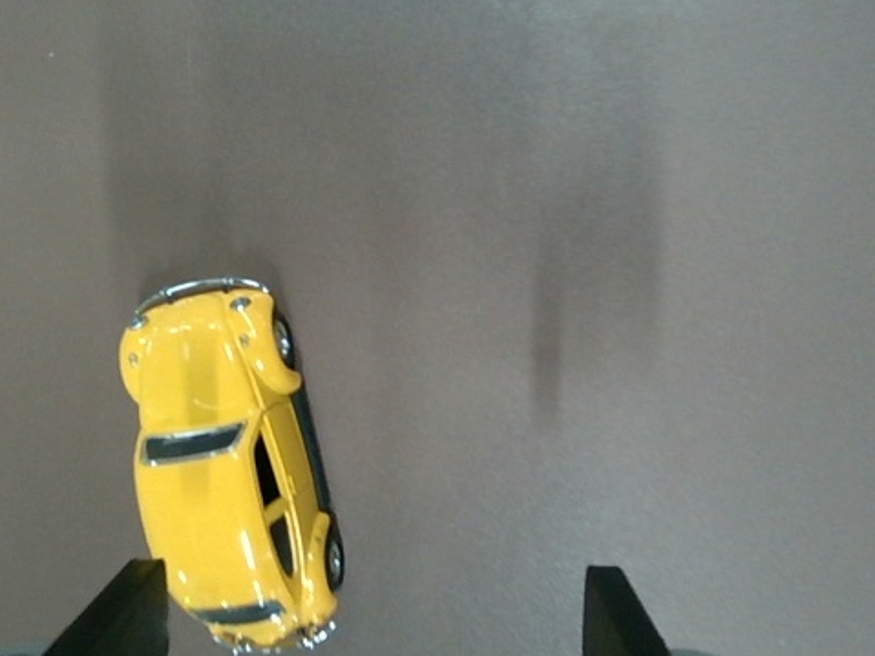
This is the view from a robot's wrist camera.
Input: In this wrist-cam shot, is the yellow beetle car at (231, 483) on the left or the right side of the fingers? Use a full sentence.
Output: Relative to my fingers, the yellow beetle car at (231, 483) is on my left.
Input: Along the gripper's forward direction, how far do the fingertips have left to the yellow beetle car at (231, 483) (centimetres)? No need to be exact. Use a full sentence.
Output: In the pointing direction, the distance still to close between the jaws and the yellow beetle car at (231, 483) is 2 cm.
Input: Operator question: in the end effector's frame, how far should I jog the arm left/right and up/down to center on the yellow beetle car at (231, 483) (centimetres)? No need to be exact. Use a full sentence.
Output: The alignment correction needed for the yellow beetle car at (231, 483) in the gripper's frame is 4 cm to the left and 2 cm up.
